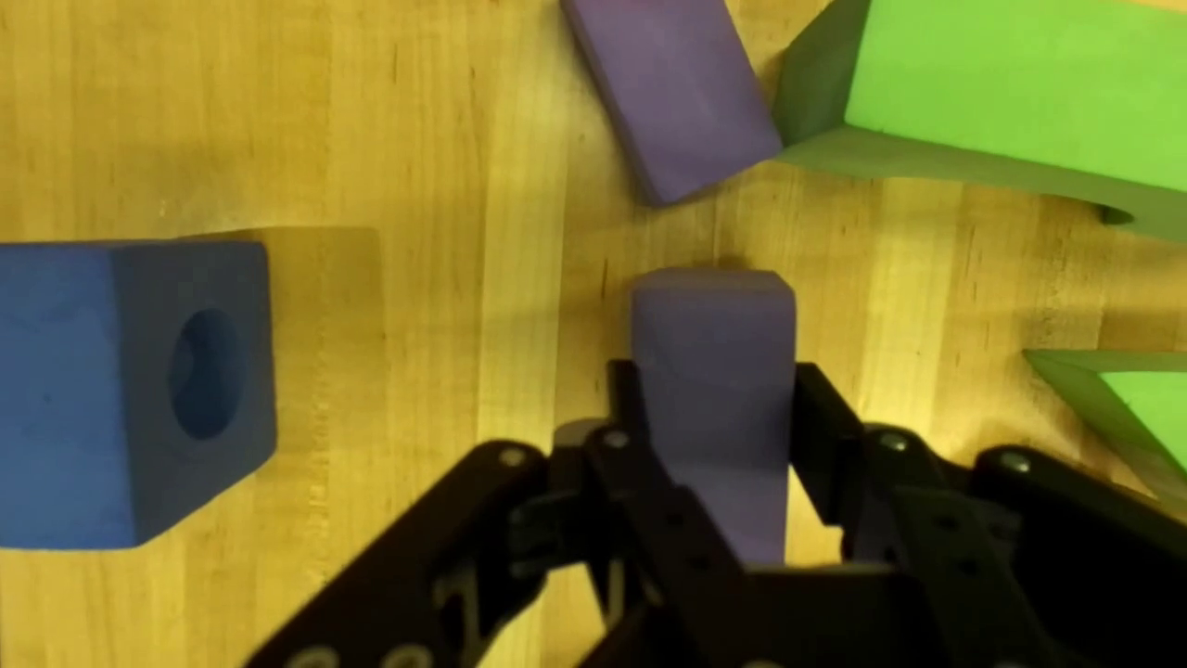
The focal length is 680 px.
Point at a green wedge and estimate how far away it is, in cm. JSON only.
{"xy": [1150, 409], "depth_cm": 20.8}
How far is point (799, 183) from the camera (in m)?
0.23
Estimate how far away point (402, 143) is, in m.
0.23
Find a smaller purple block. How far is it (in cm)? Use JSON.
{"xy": [682, 94], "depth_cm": 19.2}
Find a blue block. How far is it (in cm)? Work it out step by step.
Position in the image: (56, 389)
Edge pixels: (138, 241), (138, 545)
Size in pixels = 545 - 241 = 304 px
Real size ≈ 7.5 cm
Depth = focal length * real size / size in pixels = 680 * 7.5 / 304 = 16.8 cm
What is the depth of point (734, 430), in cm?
15.9
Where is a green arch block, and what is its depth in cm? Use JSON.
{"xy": [1019, 83], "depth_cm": 15.2}
